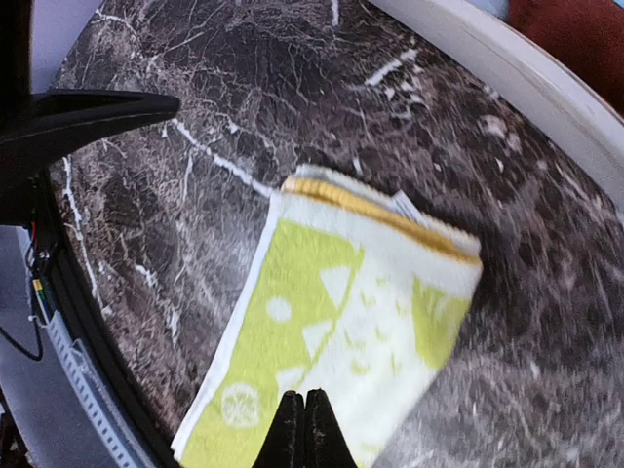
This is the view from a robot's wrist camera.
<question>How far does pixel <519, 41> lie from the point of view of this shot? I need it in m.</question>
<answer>0.083 m.</answer>
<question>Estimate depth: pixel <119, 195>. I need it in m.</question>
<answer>0.271 m.</answer>
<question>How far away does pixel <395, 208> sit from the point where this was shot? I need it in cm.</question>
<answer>16.7 cm.</answer>
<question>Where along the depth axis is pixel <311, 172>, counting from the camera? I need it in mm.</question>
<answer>186 mm.</answer>
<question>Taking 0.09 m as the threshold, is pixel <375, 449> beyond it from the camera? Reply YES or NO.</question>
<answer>YES.</answer>
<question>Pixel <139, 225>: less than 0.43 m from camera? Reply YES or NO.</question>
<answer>YES.</answer>
